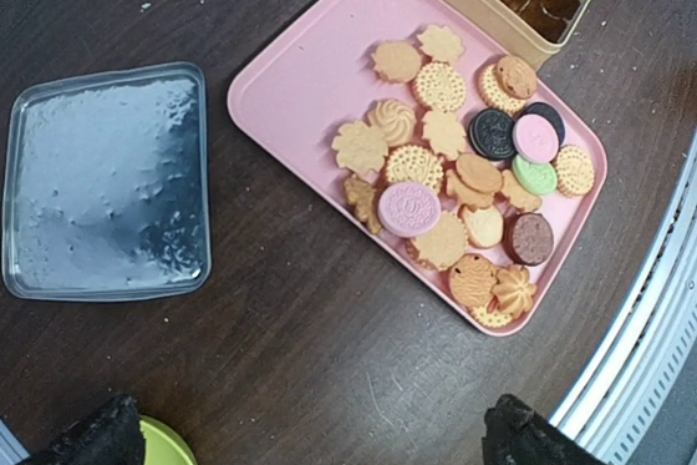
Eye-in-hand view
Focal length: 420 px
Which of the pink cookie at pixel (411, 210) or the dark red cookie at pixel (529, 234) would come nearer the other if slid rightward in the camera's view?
the pink cookie
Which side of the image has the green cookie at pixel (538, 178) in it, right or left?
right
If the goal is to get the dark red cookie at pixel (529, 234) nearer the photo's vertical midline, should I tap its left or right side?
right
